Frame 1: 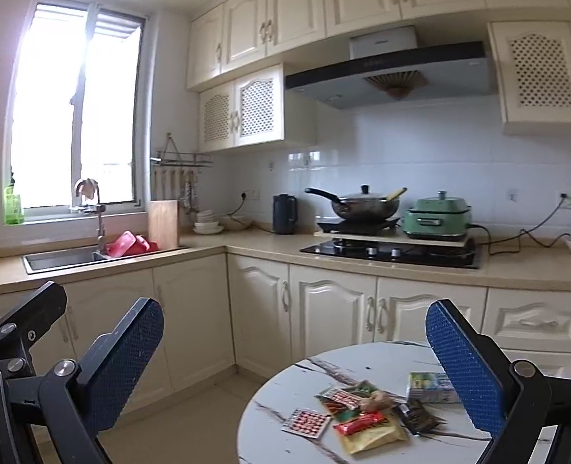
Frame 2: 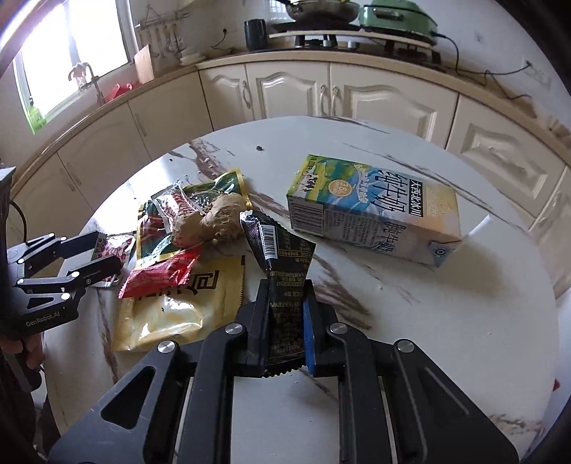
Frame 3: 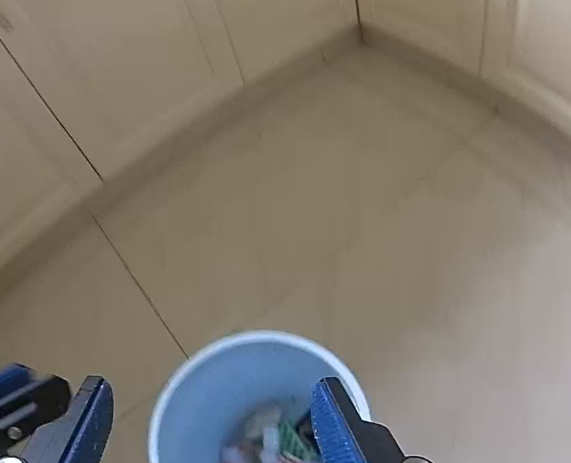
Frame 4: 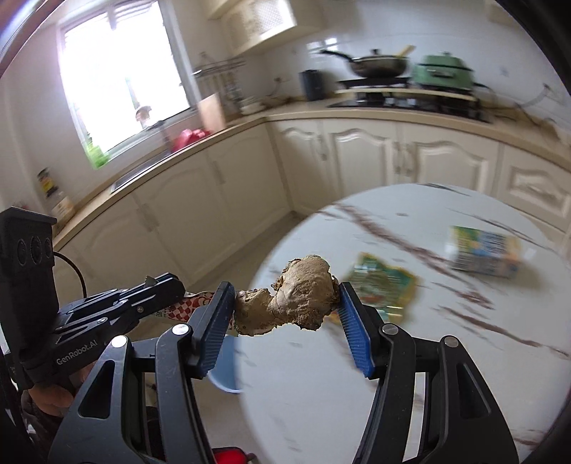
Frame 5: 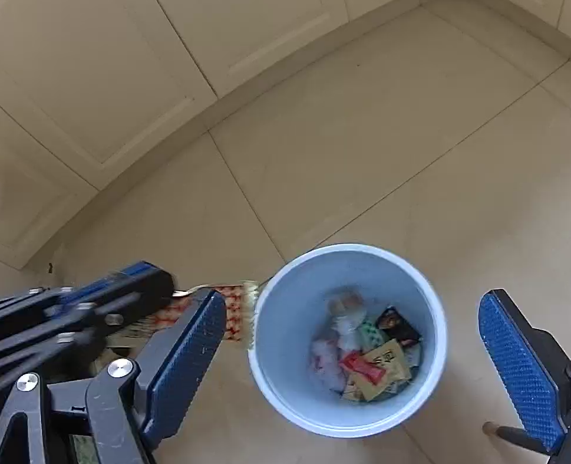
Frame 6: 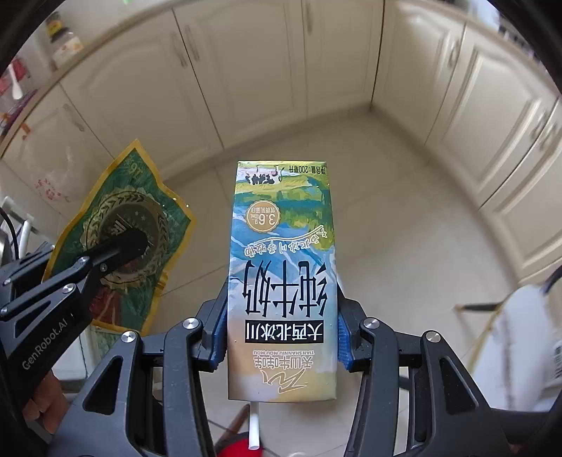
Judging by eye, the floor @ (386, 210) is 2.7 ft from the camera.
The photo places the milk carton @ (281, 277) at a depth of 0.3 ft.
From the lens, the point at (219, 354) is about 0.2 ft away.
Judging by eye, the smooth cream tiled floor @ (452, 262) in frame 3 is 2.7 ft from the camera.
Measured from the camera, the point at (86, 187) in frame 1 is 4.8 ft away.
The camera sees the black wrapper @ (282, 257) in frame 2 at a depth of 0.4 ft.
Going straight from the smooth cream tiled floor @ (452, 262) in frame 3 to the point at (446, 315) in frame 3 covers 0.4 ft.
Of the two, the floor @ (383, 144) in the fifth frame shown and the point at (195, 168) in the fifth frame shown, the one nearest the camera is the floor @ (383, 144) in the fifth frame shown.
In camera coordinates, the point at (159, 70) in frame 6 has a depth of 1.6 ft.
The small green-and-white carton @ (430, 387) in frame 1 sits 1.5 ft from the camera.
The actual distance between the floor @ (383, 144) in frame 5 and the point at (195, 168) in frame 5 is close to 1.7 ft.
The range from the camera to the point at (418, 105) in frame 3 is 3.5 ft.
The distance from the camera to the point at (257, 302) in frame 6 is 0.3 ft.
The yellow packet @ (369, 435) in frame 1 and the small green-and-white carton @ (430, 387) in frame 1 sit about 0.5 ft from each other.
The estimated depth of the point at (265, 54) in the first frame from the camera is 4.9 ft.
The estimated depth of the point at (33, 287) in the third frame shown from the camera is 3.0 ft.
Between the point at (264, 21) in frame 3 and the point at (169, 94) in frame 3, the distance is 1.0 ft.
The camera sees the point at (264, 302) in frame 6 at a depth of 0.3 ft.
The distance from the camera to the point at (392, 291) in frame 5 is 1.9 ft.
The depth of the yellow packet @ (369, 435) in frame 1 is 1.3 ft.
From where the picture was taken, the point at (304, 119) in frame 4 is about 3.4 ft away.
